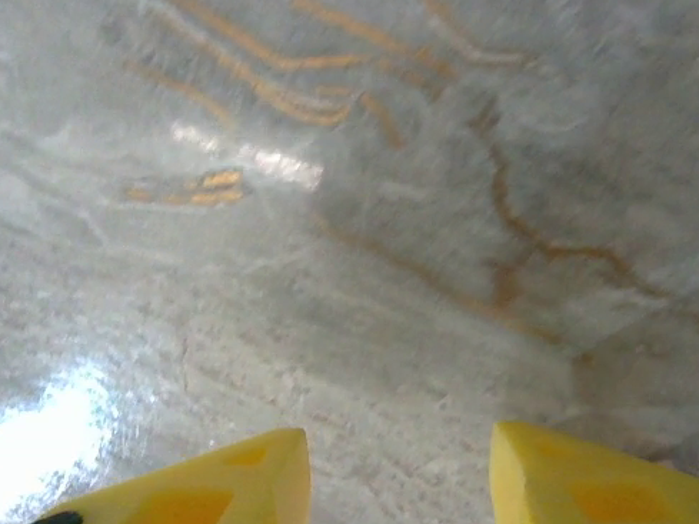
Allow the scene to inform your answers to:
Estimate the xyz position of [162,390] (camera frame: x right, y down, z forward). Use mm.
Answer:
(-39, 27, 123)

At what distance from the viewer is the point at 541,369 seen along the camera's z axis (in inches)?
3.49

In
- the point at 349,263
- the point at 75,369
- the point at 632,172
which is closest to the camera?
the point at 632,172

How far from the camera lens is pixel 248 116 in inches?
3.19

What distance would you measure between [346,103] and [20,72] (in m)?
0.05

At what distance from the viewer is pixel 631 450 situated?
0.302 ft

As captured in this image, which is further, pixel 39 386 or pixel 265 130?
pixel 39 386

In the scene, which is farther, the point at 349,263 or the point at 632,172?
the point at 349,263

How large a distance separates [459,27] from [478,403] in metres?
0.06

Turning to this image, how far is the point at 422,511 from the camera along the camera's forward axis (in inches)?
4.64

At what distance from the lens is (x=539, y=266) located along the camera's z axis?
79 millimetres

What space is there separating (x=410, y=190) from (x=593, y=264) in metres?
0.03

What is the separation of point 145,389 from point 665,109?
0.365ft

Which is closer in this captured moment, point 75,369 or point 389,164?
point 389,164

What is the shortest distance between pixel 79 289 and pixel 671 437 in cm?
11.1

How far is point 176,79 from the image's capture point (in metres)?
0.08

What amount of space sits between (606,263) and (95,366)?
10.6 centimetres

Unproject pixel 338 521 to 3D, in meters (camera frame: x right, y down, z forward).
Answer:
(-0.002, 0.059, 0.129)

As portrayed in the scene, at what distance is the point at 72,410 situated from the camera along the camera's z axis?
0.451ft

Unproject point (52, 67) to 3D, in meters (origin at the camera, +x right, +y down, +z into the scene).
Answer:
(-0.045, -0.030, 0.087)

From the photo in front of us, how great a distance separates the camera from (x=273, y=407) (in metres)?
0.11

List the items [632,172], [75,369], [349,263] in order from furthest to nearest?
[75,369] → [349,263] → [632,172]

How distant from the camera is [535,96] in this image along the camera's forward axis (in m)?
0.07
